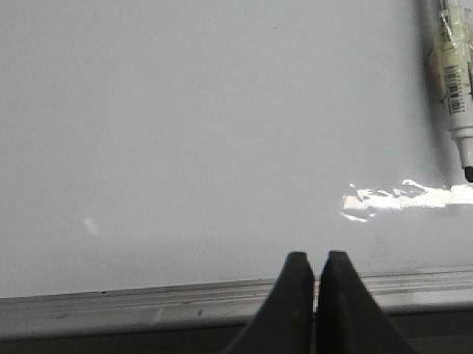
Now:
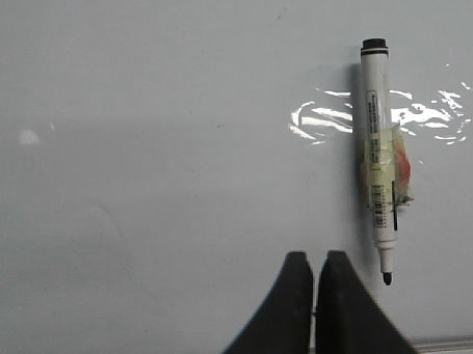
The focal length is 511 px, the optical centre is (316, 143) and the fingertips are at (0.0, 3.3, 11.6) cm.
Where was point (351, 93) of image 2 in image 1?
out of view
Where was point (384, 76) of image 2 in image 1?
out of view
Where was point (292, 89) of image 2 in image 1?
out of view
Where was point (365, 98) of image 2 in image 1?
out of view
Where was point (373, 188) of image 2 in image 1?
[446, 70]
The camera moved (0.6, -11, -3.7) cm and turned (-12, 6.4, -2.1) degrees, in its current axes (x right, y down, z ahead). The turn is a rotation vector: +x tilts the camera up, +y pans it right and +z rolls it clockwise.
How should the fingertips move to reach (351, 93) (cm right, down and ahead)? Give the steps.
In image 1: out of view, so can't triangulate
Estimated depth ~ 29.9 cm
Right of the camera = (x - centre x) * depth / focal length = (351 - 316) * 29.9 / 511 = 2.0 cm
Down from the camera = (y - centre y) * depth / focal length = (93 - 143) * 29.9 / 511 = -2.9 cm
From the fingertips = (right, down, depth) - fingertips = (2.0, -2.9, 29.9) - (0.0, 3.3, 11.6) = (2.0, -6.2, 18.3) cm
Between the fingers? no
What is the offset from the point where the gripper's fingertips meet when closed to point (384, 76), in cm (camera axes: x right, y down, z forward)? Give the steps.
In image 1: out of view, so can't triangulate
Estimated depth ~ 27.7 cm
Right of the camera = (x - centre x) * depth / focal length = (384 - 316) * 27.7 / 511 = 3.7 cm
Down from the camera = (y - centre y) * depth / focal length = (76 - 143) * 27.7 / 511 = -3.6 cm
From the fingertips = (right, down, depth) - fingertips = (3.7, -3.6, 27.7) - (0.0, 3.3, 11.6) = (3.7, -6.9, 16.1) cm
Between the fingers? no
